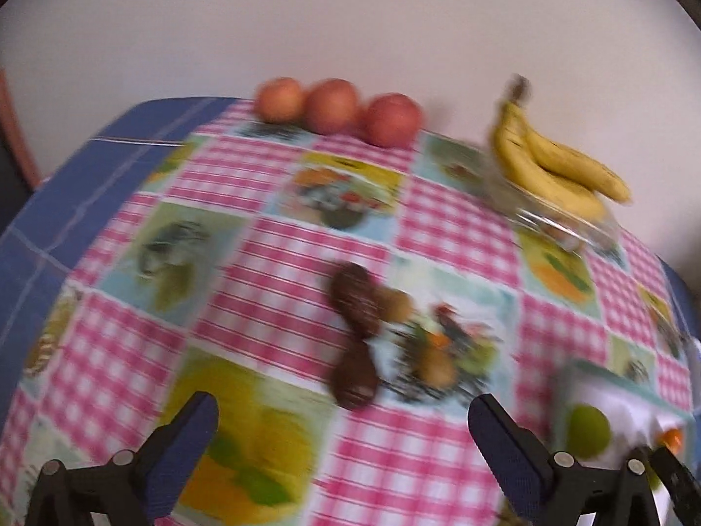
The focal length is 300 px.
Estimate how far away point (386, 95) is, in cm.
30.0
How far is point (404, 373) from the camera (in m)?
0.202
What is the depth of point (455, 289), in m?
0.236
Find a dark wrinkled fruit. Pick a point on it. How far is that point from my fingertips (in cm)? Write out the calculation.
Where the fingertips would meet: pixel (339, 383), depth ≈ 13.1 cm
Dark wrinkled fruit: pixel (353, 381), depth ≈ 16.9 cm
Forward = object depth − fingertip depth = 16.9 − 13.1 = 3.8 cm
Right of the fingertips ≈ 0.8 cm
Down from the fingertips ≈ 0.9 cm
Distance = √(forward² + right² + down²) = √(3.8² + 0.8² + 0.9²) = 4.0 cm
